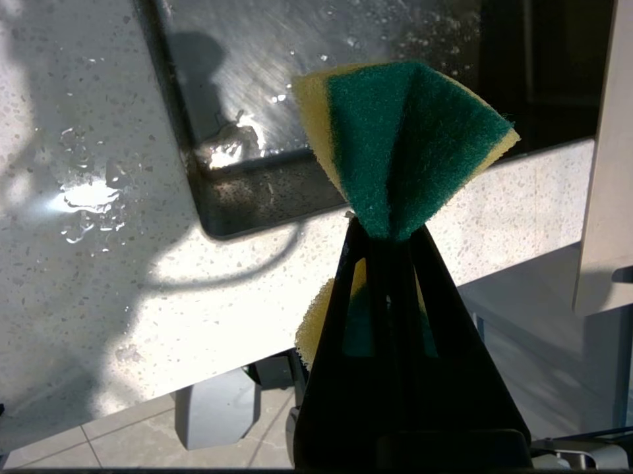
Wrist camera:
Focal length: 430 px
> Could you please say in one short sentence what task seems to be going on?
The gripper seems to be wiping a wet kitchen counter by the sink.
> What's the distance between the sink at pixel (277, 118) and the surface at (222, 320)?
27.5cm
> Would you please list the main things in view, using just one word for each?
Sponge, gripper, sink, countertop, water, floor
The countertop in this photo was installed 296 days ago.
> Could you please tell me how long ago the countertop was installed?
296 days ago
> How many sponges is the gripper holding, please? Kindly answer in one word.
One
